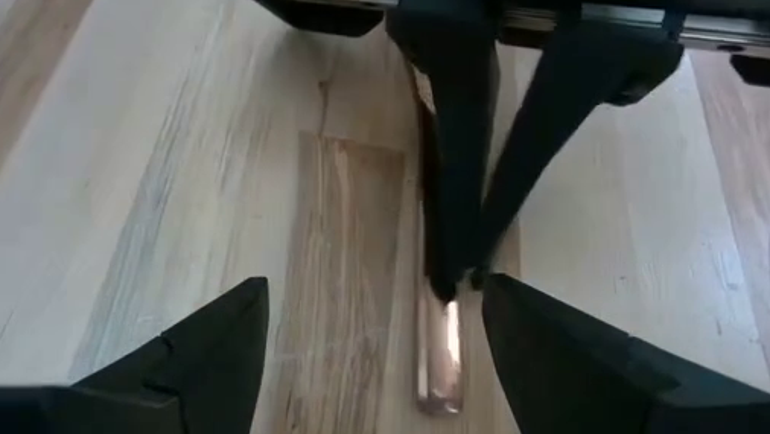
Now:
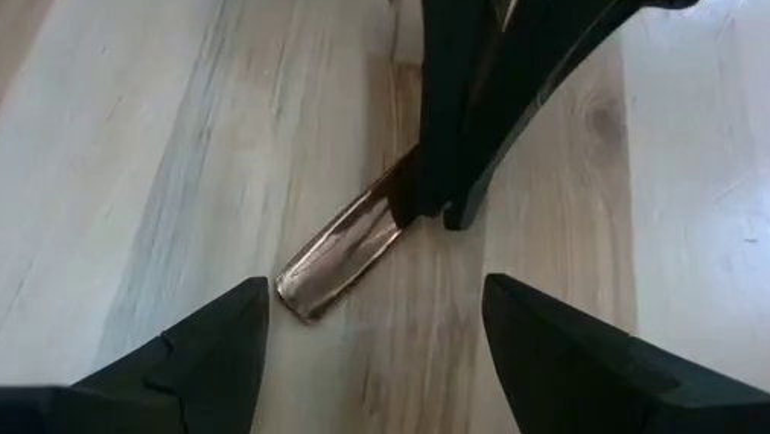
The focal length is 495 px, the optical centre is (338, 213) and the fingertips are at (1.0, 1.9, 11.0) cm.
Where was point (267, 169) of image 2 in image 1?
[212, 228]
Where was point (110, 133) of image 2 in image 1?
[84, 201]
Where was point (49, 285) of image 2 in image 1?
[28, 328]
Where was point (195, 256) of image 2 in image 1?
[150, 301]
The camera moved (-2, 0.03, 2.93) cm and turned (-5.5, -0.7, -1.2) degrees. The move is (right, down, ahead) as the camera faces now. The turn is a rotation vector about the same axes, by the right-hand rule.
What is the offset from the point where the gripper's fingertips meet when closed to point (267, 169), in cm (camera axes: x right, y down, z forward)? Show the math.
Match in image 1: (212, 228)
Lens distortion: small
Corrected for the turn = (212, 228) rotated by (5.5, 0.7, 1.2) degrees = (218, 178)
Shift in x = 218 - 267 = -49 px
Pixels from centre = 218 - 338 = -120 px
Depth = (focal length * move right - pixels from centre * move ahead) / shift = (495 * (-2) - (-120) * 2.93) / (-49) = (-990 - (-351.6)) / (-49) = -638.4 / (-49) = 13.0 cm
Right of the camera = (x - centre x) * depth / focal length = (267 - 338) * 13.0 / 495 = -1.9 cm
Down from the camera = (y - centre y) * depth / focal length = (169 - 213) * 13.0 / 495 = -1.2 cm
From the fingertips = (right, down, depth) - fingertips = (-1.9, -1.2, 13.0) - (1.0, 1.9, 11.0) = (-2.9, -3.1, 2.0) cm
If I closed now, would that point be between the fingertips? no
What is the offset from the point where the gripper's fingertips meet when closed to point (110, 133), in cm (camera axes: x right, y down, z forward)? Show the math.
Match in image 1: (84, 201)
Lens distortion: small
Corrected for the turn = (84, 201) rotated by (5.5, 0.7, 1.2) degrees = (91, 148)
Shift in x = 91 - 110 = -19 px
Pixels from centre = 91 - 338 = -247 px
Depth = (focal length * move right - pixels from centre * move ahead) / shift = (495 * (-2) - (-247) * 2.93) / (-19) = (-990 - (-723.71)) / (-19) = -266.29 / (-19) = 14.0 cm
Right of the camera = (x - centre x) * depth / focal length = (110 - 338) * 14.0 / 495 = -6.4 cm
Down from the camera = (y - centre y) * depth / focal length = (133 - 213) * 14.0 / 495 = -2.3 cm
From the fingertips = (right, down, depth) - fingertips = (-6.4, -2.3, 14.0) - (1.0, 1.9, 11.0) = (-7.4, -4.2, 3.0) cm
If I closed now, would that point be between the fingertips? no
